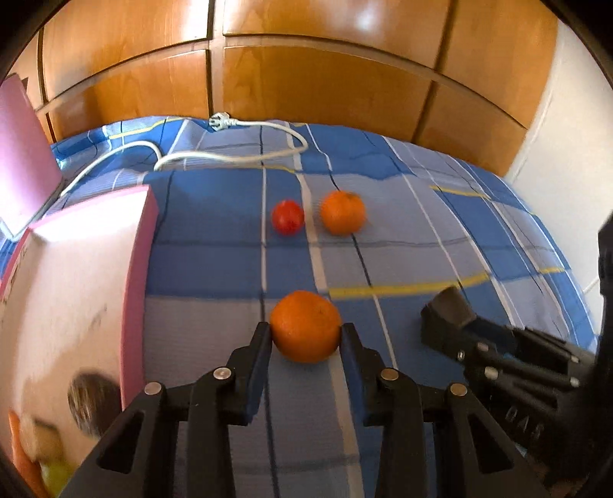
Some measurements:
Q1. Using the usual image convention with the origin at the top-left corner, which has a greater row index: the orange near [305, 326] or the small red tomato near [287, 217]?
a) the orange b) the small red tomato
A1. a

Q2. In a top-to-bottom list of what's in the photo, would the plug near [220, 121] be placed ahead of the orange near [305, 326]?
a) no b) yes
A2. b

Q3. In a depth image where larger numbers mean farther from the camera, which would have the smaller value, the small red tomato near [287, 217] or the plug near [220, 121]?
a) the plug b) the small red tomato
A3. b

